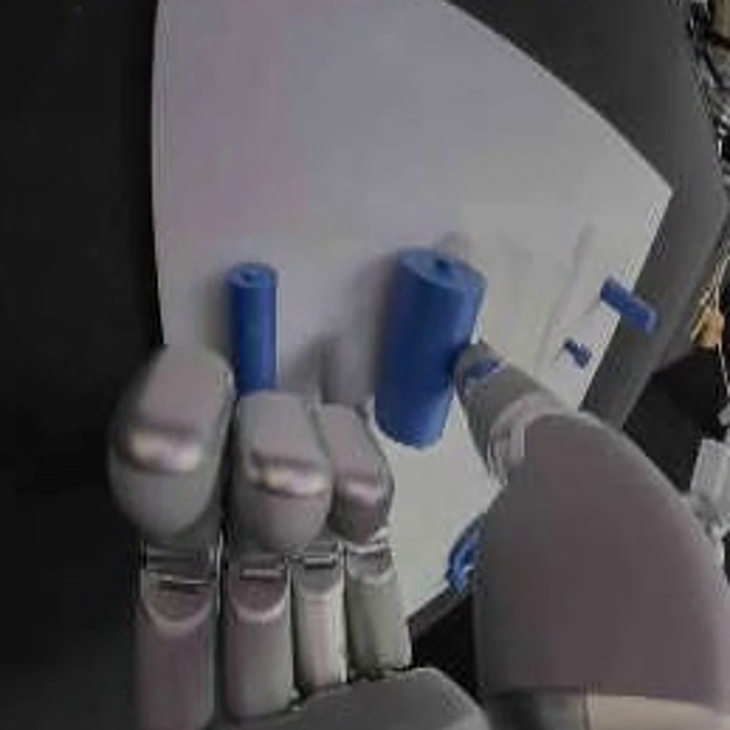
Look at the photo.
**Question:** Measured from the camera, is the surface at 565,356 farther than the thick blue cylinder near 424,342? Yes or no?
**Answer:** yes

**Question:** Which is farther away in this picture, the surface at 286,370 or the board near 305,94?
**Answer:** the surface at 286,370

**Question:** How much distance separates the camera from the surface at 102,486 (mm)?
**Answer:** 115 millimeters

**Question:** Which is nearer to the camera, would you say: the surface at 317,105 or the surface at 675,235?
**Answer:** the surface at 317,105

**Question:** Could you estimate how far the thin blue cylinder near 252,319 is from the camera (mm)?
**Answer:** 104 millimeters

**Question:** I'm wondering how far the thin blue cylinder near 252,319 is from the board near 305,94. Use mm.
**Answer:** 53 millimeters

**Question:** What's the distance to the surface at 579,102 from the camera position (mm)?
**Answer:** 160 millimeters

